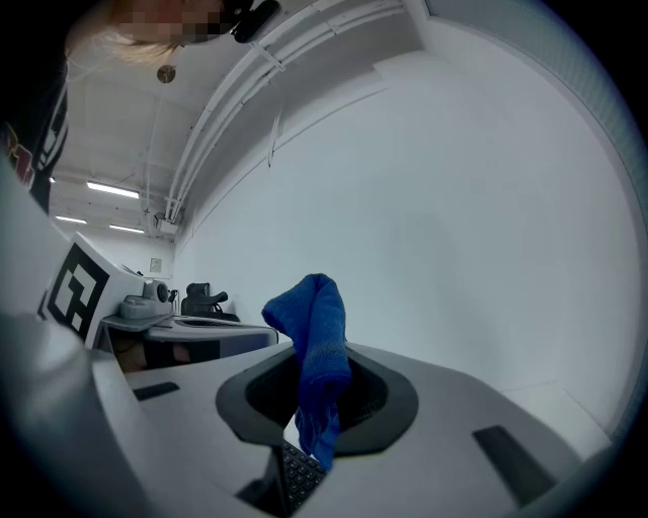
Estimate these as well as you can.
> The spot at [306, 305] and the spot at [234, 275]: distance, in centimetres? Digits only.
115.2
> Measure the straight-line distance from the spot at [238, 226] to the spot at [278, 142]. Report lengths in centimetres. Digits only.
70.6
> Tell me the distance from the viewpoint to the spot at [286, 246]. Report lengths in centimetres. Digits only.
75.2
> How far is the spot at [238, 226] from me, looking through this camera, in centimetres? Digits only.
109.1
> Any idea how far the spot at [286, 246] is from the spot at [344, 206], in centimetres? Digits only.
34.7
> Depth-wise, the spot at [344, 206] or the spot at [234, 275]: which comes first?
spot at [344, 206]
